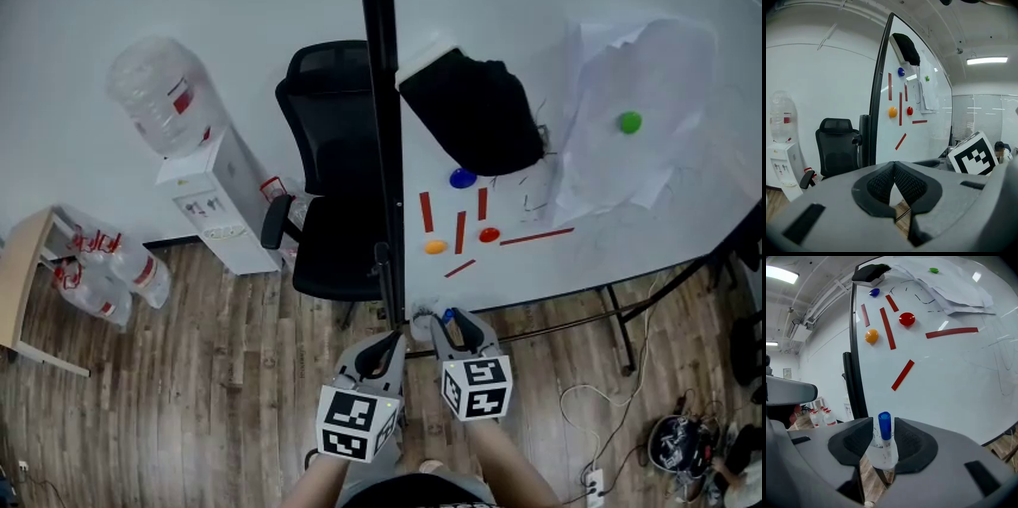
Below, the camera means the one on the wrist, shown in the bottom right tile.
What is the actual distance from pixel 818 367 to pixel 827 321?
1.37m

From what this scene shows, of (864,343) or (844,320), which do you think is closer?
(864,343)

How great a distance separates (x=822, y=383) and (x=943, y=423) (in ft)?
8.14

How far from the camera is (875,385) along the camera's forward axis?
0.496ft

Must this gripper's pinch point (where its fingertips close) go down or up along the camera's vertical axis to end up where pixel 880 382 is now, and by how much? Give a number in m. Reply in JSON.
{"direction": "up", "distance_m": 0.051}

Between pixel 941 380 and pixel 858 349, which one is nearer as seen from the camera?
pixel 941 380

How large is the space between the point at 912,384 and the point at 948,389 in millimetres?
68

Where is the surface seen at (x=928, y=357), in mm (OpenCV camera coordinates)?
(64, -43, 122)

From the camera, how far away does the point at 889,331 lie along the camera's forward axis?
13.0cm

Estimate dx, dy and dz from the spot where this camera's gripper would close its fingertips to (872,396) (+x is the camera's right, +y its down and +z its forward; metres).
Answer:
(-0.023, -0.021, 0.051)

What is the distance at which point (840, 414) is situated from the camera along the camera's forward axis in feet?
4.83

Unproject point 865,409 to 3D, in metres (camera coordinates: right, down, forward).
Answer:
(-0.063, 0.068, 0.166)

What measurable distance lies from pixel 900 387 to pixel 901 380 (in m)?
0.01

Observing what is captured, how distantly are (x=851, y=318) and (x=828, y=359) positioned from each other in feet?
6.28

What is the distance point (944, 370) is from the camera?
119 millimetres

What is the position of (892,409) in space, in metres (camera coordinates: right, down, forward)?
(0.001, 0.058, 0.149)

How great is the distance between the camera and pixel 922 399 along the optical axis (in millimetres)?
134

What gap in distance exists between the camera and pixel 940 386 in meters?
0.12

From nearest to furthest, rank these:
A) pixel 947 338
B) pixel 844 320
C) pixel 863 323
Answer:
pixel 947 338 < pixel 863 323 < pixel 844 320

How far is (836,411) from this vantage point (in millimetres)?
1500

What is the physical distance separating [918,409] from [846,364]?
0.18 metres

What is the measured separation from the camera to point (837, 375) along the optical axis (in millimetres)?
1332

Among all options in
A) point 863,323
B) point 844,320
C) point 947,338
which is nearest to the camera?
point 947,338

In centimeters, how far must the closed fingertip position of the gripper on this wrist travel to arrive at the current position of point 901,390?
6.3

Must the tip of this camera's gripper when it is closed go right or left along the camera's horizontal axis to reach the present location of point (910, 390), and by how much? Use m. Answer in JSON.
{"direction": "right", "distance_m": 0.053}

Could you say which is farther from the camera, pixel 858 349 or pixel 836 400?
pixel 836 400

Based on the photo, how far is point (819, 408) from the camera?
1.46m
